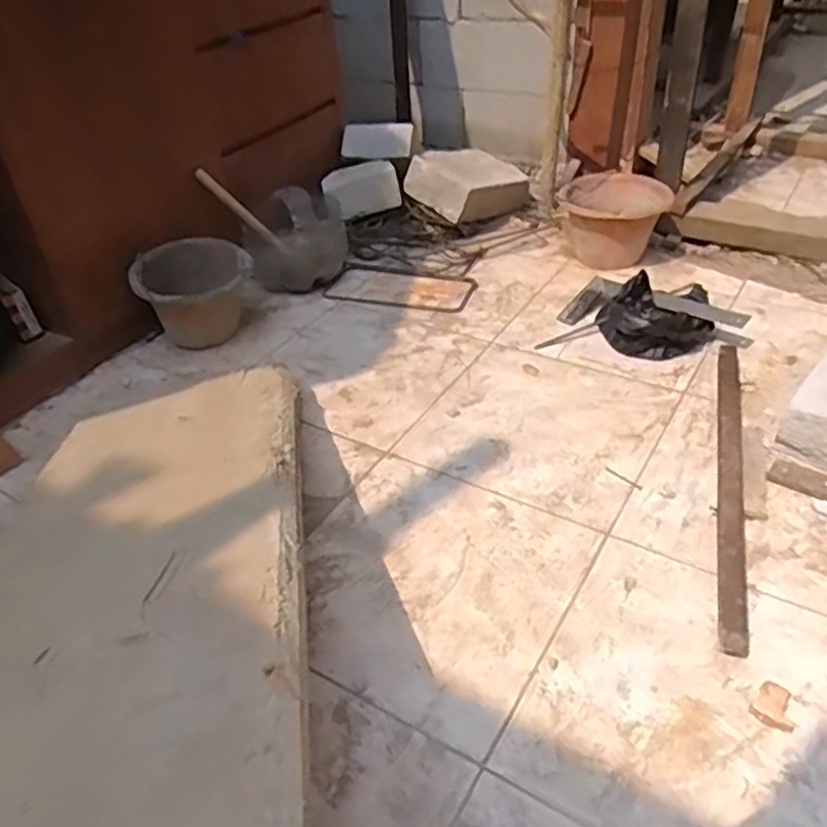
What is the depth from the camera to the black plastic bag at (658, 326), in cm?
143.8
